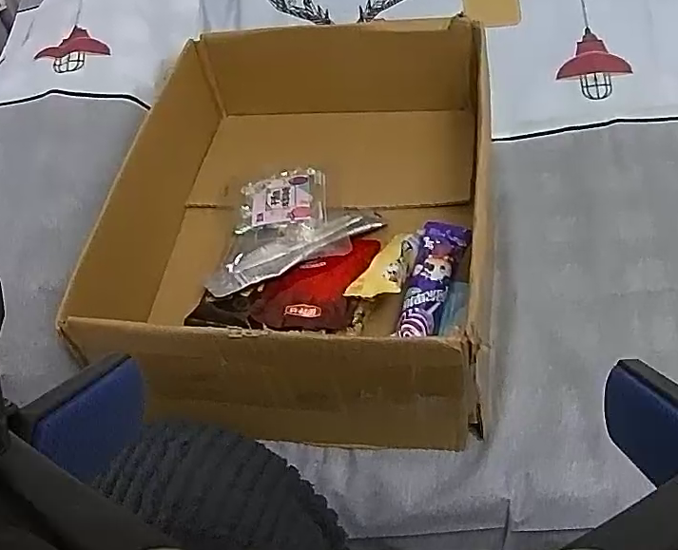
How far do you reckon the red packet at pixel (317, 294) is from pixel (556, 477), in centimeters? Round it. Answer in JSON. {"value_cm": 22}
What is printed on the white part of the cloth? Red hanging lamps
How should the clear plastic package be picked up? Gently, pinching it from above
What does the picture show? An open cardboard box holding several colourful packets sits on a grey and white cloth, with dark blue gripper pads at the photo's edges.
